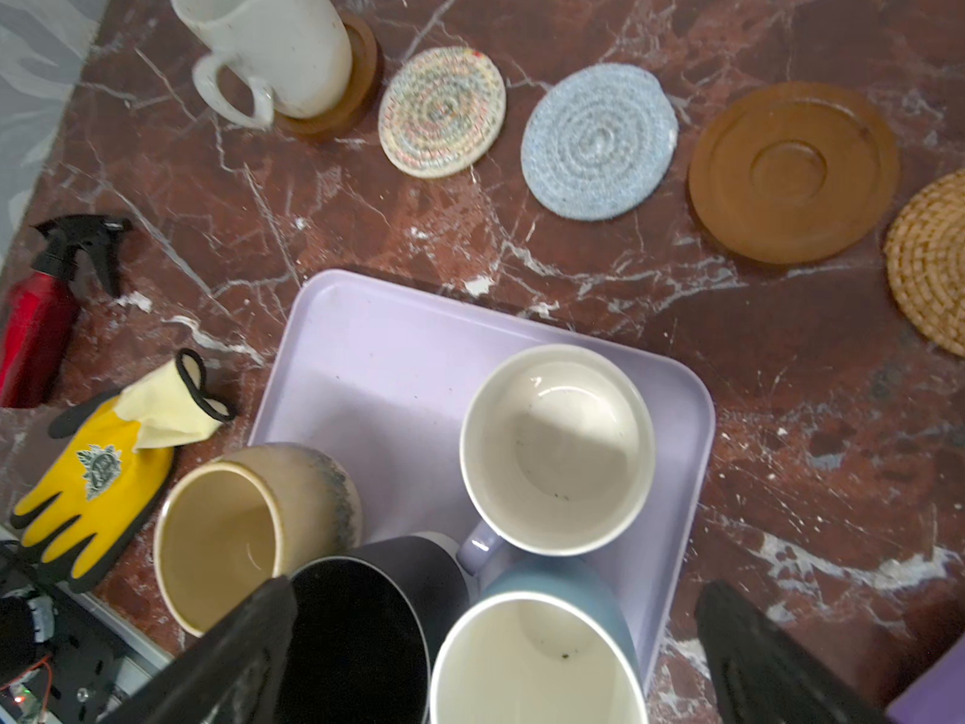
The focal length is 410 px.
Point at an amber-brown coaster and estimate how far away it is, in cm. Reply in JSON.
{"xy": [795, 159], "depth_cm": 24.8}
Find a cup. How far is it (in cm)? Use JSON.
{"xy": [292, 523], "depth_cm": 21.7}
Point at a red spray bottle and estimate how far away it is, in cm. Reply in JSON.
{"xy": [35, 325], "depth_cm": 37.7}
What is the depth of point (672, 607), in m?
0.24
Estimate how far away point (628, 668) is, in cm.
14.7
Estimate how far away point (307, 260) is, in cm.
34.4
